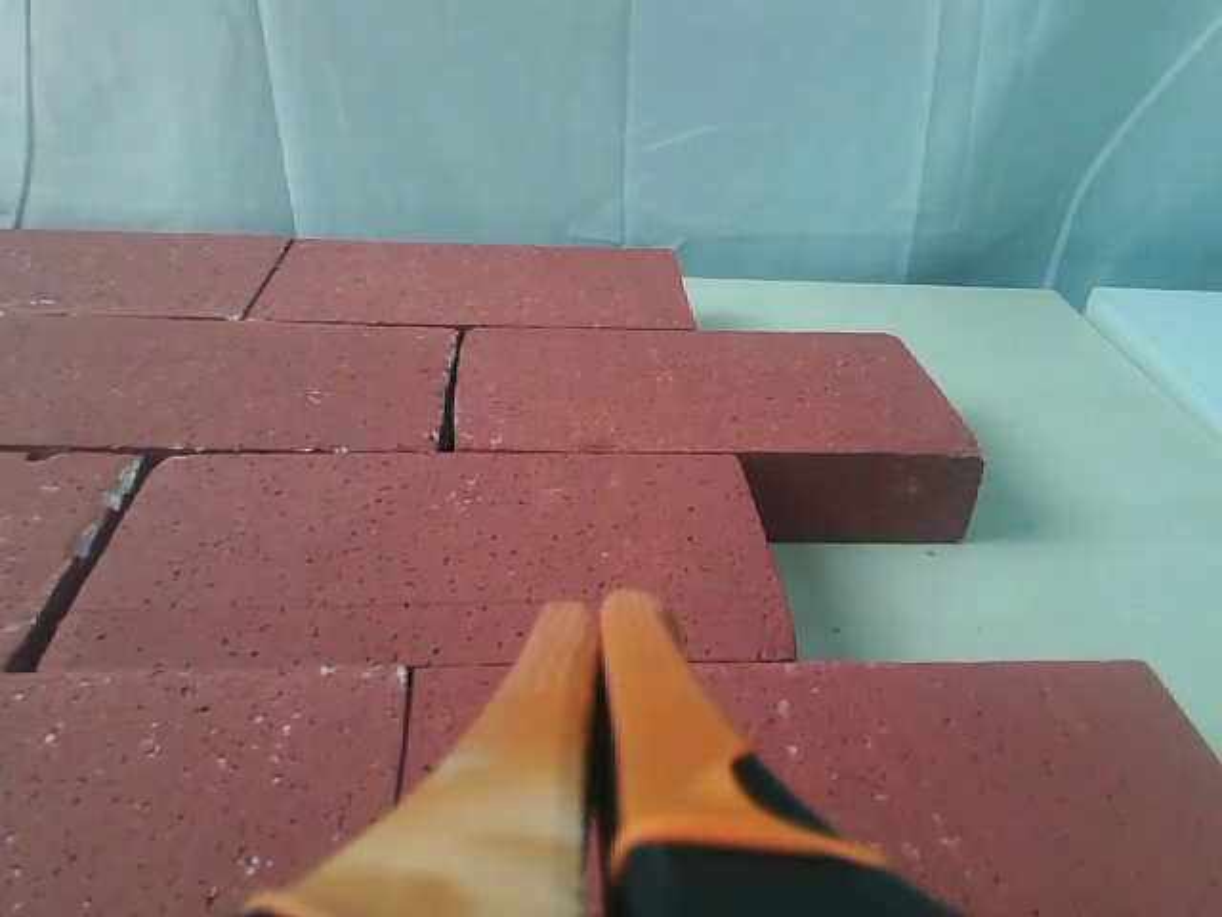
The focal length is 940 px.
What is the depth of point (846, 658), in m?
0.38
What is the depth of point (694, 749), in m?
0.08
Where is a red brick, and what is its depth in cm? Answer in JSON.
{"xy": [329, 281], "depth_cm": 52.9}
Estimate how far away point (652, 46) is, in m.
0.65
